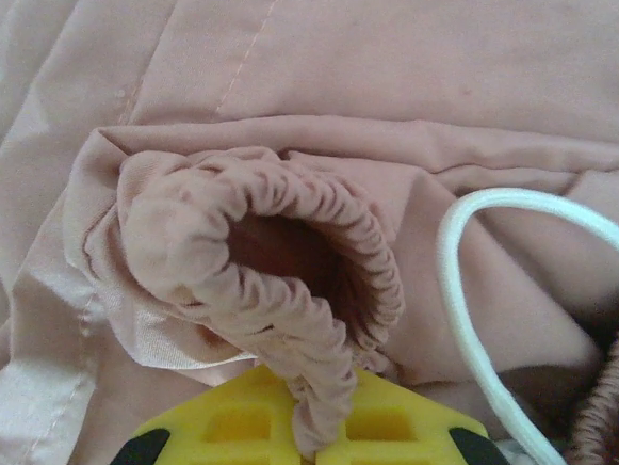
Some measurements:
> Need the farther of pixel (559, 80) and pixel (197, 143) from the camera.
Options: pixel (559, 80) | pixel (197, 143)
pixel (559, 80)
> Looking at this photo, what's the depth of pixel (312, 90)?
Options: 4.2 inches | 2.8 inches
4.2 inches
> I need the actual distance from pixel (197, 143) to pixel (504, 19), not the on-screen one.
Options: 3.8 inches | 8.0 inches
3.8 inches
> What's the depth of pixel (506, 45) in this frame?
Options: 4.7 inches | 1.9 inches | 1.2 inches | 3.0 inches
4.7 inches
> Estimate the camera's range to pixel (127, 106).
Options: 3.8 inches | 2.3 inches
3.8 inches
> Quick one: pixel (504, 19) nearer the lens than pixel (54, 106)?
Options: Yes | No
No
